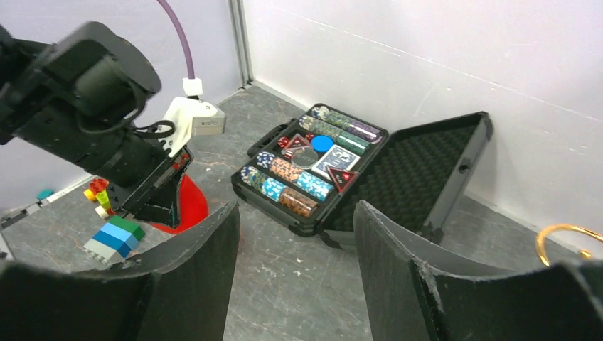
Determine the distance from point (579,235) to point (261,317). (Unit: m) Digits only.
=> 0.604
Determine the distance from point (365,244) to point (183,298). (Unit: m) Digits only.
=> 0.073
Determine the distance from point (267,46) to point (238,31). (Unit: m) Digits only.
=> 0.104
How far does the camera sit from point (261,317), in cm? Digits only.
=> 49.8
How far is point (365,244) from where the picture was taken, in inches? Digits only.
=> 4.9
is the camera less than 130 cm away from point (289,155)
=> Yes
